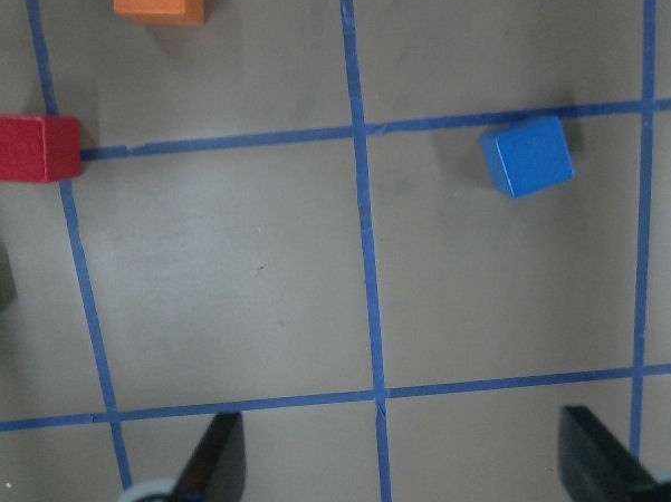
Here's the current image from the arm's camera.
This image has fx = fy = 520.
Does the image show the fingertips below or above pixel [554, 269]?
Below.

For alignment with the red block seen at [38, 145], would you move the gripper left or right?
Left.

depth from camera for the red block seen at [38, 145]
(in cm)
Approximately 37.6 cm.

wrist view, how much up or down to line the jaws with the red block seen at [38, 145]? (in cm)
Up: 10.3 cm.

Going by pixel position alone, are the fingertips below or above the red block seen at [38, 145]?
Below.

